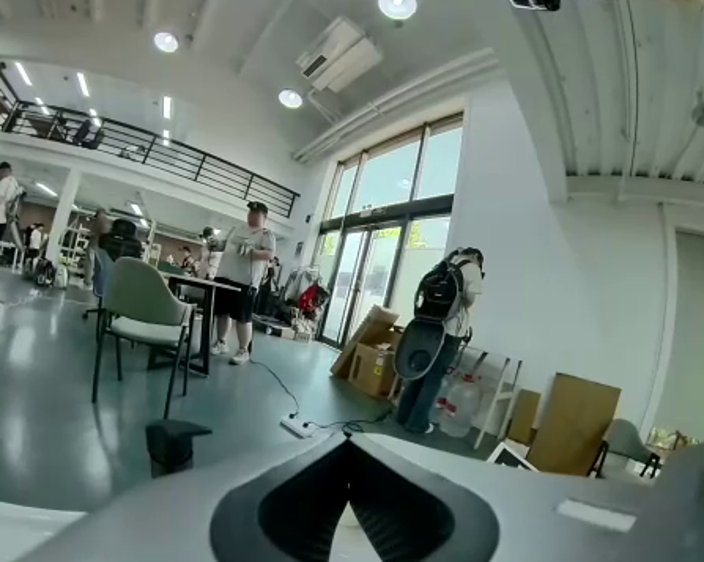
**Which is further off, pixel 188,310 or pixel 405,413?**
Pixel 405,413

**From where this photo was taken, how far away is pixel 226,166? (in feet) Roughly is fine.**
17 feet

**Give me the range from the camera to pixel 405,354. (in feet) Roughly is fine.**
6 feet

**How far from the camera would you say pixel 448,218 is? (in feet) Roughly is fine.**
11 feet

